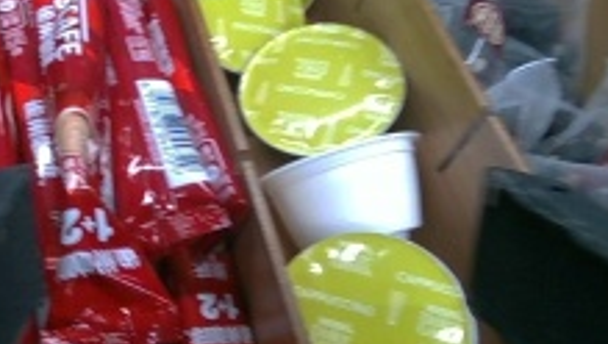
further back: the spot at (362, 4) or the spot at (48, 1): spot at (362, 4)
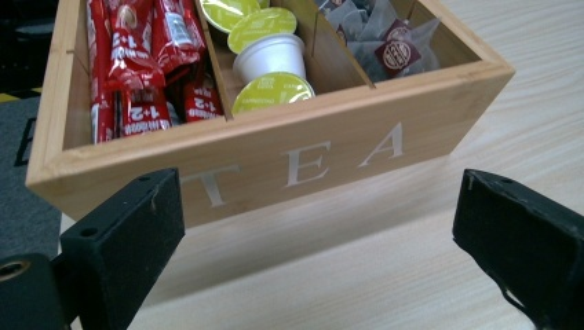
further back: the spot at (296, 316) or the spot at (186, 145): spot at (296, 316)
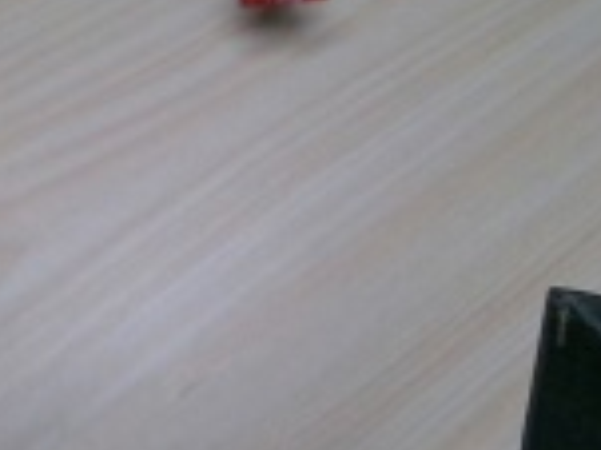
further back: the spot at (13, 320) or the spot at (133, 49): spot at (133, 49)
